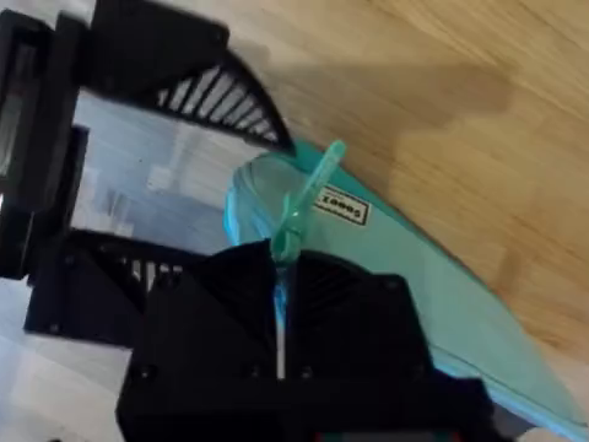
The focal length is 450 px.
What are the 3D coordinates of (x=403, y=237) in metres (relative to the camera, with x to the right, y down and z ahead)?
(0.058, 0.009, 0.244)

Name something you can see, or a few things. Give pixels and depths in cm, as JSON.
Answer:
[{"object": "small white label", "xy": [341, 205], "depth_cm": 23.8}]

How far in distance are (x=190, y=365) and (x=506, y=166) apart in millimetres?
253

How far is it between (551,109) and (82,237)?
28.1 centimetres

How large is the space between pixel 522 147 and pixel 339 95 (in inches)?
4.79

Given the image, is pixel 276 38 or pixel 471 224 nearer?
pixel 276 38

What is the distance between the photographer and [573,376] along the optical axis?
12.69 inches

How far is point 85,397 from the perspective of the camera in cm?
32.7

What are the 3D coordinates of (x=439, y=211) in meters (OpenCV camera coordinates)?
(0.096, -0.006, 0.300)

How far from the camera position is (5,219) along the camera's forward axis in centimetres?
16.0

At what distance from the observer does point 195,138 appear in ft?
0.954

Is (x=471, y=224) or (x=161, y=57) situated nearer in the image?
(x=161, y=57)

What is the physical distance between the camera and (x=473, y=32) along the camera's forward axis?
27.9 cm

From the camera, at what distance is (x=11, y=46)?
0.148 m

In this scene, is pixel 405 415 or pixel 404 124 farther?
pixel 404 124

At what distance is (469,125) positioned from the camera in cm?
29.0

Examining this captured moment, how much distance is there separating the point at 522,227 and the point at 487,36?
124 millimetres

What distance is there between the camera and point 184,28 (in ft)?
0.542
